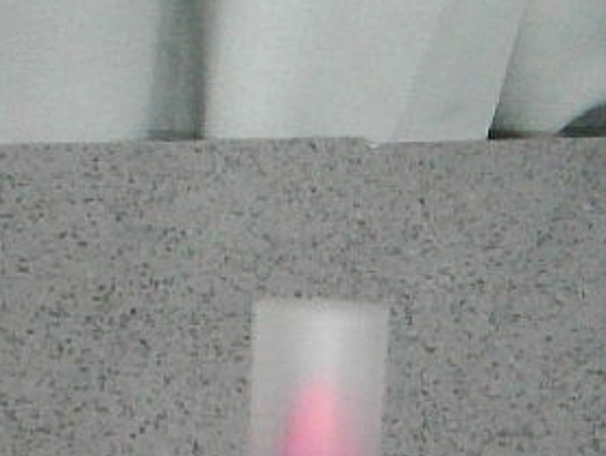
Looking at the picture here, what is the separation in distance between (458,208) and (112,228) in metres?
0.14

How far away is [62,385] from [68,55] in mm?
117

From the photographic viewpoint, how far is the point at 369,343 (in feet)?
0.34

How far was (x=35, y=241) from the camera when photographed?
340mm

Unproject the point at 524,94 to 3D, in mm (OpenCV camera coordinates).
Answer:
(102, -61, 499)

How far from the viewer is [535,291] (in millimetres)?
386

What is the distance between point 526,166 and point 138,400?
21.5 cm

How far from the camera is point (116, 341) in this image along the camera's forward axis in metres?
0.32

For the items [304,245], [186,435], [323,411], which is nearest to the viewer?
[323,411]

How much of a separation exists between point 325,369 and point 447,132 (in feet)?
1.14

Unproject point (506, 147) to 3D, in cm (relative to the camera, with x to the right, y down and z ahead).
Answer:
(8.6, -3.4, 45.6)

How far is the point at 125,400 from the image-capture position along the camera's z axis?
0.30 m

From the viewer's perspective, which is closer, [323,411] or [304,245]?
[323,411]

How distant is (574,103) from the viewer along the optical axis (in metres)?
0.51

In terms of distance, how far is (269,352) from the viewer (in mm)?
106

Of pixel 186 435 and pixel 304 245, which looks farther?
pixel 304 245

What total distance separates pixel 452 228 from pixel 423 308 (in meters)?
0.05

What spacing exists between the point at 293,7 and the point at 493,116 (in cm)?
14.9

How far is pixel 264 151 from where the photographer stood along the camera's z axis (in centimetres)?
40.8

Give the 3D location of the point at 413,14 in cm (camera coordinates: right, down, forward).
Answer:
(3.9, -7.6, 39.0)

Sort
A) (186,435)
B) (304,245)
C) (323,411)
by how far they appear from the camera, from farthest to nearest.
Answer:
(304,245) → (186,435) → (323,411)

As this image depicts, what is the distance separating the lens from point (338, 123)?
420 millimetres
